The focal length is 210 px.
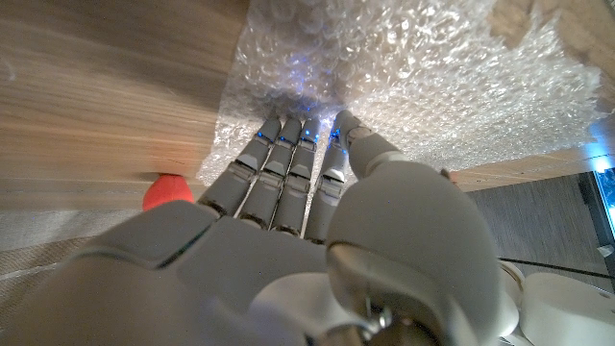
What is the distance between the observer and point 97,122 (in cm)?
14.5

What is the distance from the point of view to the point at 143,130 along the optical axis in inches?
6.23

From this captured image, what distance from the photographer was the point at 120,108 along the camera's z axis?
0.434ft

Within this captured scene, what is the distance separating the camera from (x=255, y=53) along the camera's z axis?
0.332ft

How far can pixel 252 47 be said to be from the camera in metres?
0.10

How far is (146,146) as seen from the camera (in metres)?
0.18

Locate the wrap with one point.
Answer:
(431, 86)

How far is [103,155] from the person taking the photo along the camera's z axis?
197 millimetres
